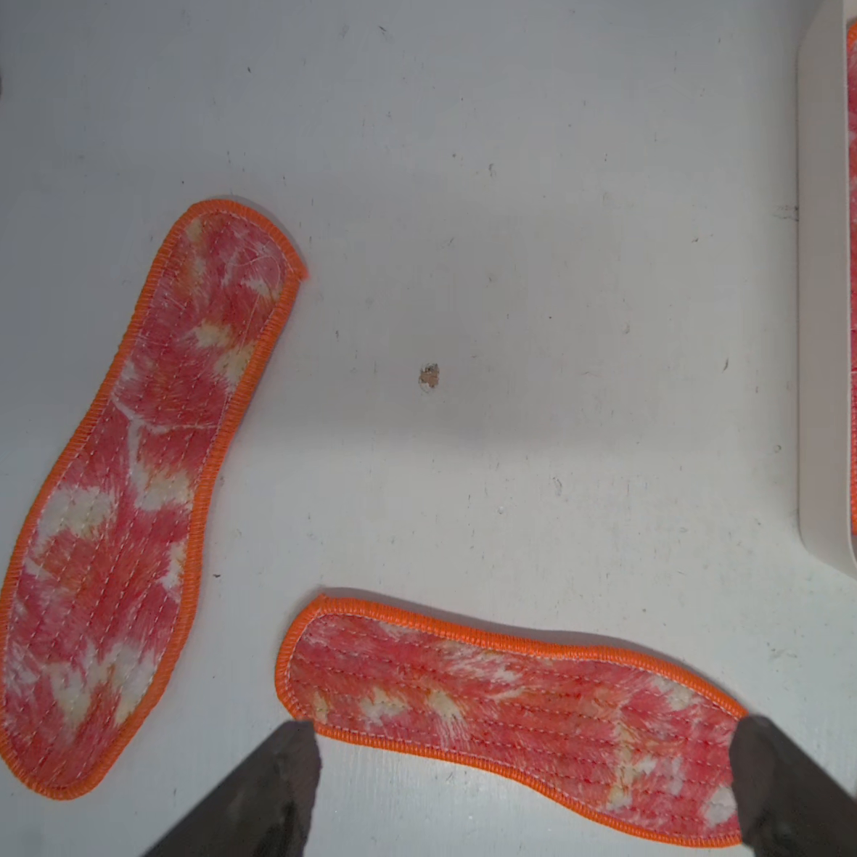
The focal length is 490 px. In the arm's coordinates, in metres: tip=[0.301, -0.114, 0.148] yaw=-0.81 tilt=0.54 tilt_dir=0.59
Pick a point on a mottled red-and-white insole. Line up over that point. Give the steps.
Mottled red-and-white insole: pixel (98, 601)
Spot straight below the gripper: (465, 577)
Error right in the image ≈ -0.171 m
Error up in the image ≈ -0.007 m
Image right, in the arm's axes = (cos(yaw), sin(yaw)) = (cos(-0.81), sin(-0.81)) = (0.689, -0.724)
Image up, in the arm's axes = (-sin(yaw), cos(yaw)) = (0.724, 0.689)
Move = error right × image right + error up × image up = -0.171 × (0.689, -0.724) + (-0.007) × (0.724, 0.689) = (-0.123, 0.119) m
Goal = tip + move = (0.301, -0.114) + (-0.123, 0.119) = (0.178, 0.005) m
Distance to move = √((-0.123)² + 0.119²) = 0.171 m
Lined up to begin with (within 0.02 m)? 0.171 ≥ 0.02, so no
